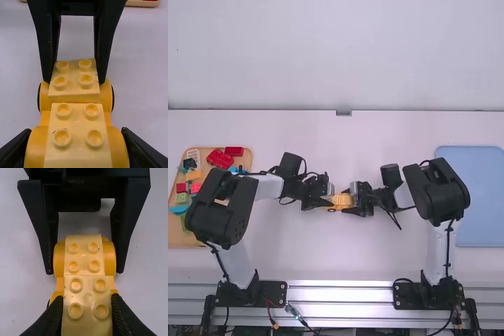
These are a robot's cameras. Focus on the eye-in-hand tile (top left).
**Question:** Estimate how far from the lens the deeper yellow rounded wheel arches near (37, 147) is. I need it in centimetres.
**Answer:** 6.9 centimetres

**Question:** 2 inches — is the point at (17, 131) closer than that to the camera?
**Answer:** nope

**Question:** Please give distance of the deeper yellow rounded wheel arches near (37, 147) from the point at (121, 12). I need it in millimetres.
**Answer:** 93 millimetres

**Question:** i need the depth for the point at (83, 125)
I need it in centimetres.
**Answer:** 7.5 centimetres

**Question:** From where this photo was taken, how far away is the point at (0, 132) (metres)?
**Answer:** 0.108 metres

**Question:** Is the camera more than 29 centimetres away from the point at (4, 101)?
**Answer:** nope

